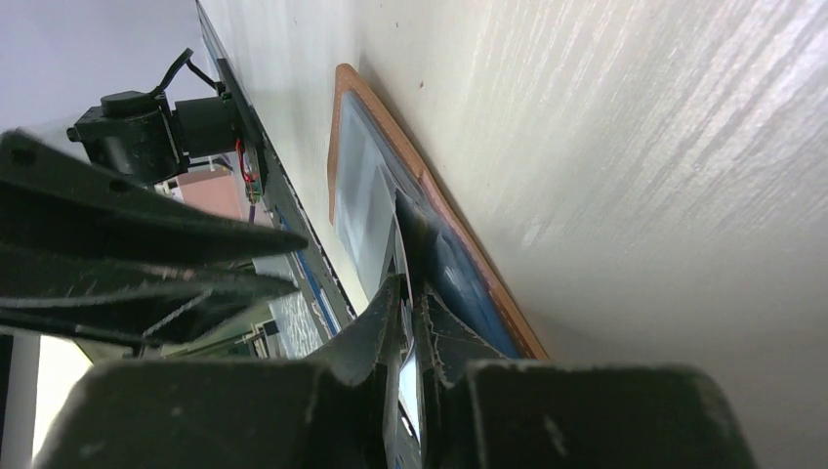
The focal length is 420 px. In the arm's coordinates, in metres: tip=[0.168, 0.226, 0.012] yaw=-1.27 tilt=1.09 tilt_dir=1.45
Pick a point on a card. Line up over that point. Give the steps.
Card: at (397, 234)
Where the gripper would land: (431, 275)
Offset right in the image ≈ -0.007 m
Offset up in the image ≈ 0.016 m
Image right, in the arm's axes = (cos(yaw), sin(yaw)) = (cos(-1.27), sin(-1.27)) = (0.296, -0.955)
Image up, in the arm's axes = (-sin(yaw), cos(yaw)) = (0.955, 0.296)
Move = offset right × image right + offset up × image up = -0.007 × (0.296, -0.955) + 0.016 × (0.955, 0.296) = (0.013, 0.011) m
Goal = tip + move = (0.168, 0.226) + (0.013, 0.011) = (0.181, 0.237) m
Length of the move = √(0.013² + 0.011²) = 0.017 m
Lined up to begin with (within 0.02 m)? 0.017 < 0.02, so yes
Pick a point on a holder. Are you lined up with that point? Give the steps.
Holder: at (459, 234)
Where the gripper would land: (431, 275)
Offset right in the image ≈ 0.020 m
Offset up in the image ≈ 0.027 m
Image right, in the arm's axes = (cos(yaw), sin(yaw)) = (cos(-1.27), sin(-1.27)) = (0.296, -0.955)
Image up, in the arm's axes = (-sin(yaw), cos(yaw)) = (0.955, 0.296)
Move = offset right × image right + offset up × image up = 0.020 × (0.296, -0.955) + 0.027 × (0.955, 0.296) = (0.032, -0.011) m
Goal = tip + move = (0.168, 0.226) + (0.032, -0.011) = (0.200, 0.215) m
Length of the move = √(0.032² + (-0.011)²) = 0.034 m
Lined up (within 0.02 m)? 0.034 ≥ 0.02, so no
